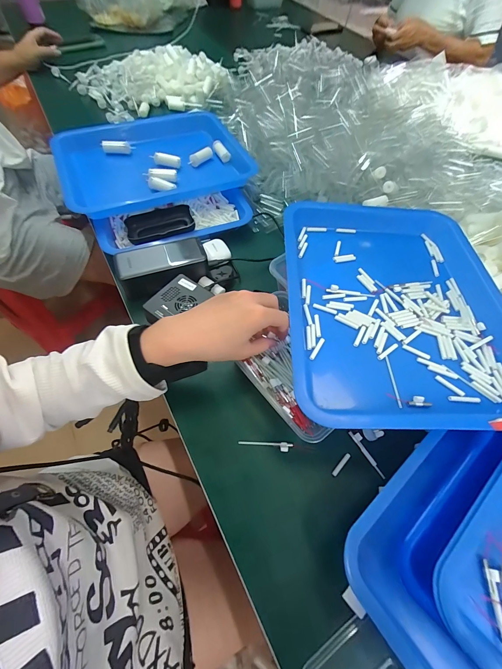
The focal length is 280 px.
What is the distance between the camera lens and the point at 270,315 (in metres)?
0.277

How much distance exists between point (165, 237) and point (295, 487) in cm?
40.0

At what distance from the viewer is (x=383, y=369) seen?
31.4cm

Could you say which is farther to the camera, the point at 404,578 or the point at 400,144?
the point at 400,144

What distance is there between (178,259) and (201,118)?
0.397 meters

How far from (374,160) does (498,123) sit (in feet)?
1.387

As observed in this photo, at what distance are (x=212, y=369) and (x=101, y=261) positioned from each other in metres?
0.648

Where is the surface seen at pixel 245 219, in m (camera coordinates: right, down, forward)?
(-0.009, -0.202, 0.491)

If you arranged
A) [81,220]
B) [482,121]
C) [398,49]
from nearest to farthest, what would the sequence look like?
1. [482,121]
2. [81,220]
3. [398,49]

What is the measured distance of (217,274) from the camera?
1.456 ft

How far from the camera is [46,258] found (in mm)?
728

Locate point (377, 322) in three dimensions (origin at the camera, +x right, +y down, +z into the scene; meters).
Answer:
(0.156, -0.015, 0.345)

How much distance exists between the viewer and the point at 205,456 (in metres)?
0.318

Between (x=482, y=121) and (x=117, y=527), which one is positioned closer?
(x=117, y=527)

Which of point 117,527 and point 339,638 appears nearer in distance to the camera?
point 339,638

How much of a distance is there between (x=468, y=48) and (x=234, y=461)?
1.514m

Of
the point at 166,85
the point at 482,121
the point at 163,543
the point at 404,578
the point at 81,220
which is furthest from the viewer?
the point at 81,220

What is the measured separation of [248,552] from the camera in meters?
0.279

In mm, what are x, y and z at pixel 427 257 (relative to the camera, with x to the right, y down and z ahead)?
(260, -113, 411)

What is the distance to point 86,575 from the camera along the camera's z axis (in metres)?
0.282

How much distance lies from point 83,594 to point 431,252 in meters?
0.588

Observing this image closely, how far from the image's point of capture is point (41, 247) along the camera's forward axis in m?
0.724

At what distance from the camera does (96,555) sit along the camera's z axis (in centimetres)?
30.3
